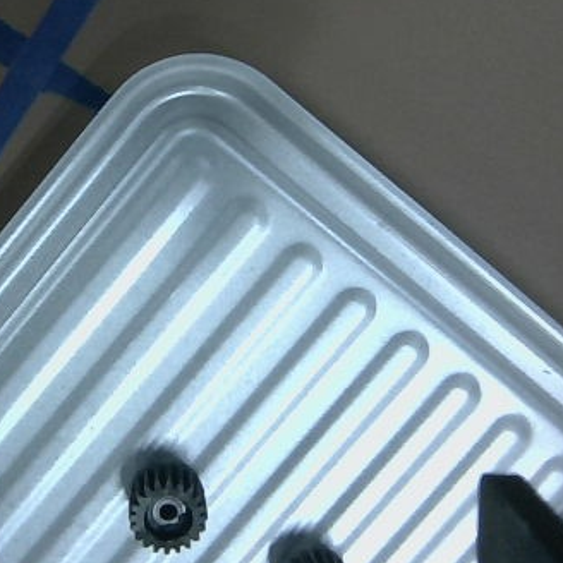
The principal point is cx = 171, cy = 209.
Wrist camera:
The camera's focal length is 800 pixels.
1. Express the small black toothed bearing gear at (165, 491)'s location in a fingertip-centered frame whose axes match the camera (x right, y down, z forward). Units: cm.
(-1.3, 1.9, 5.5)
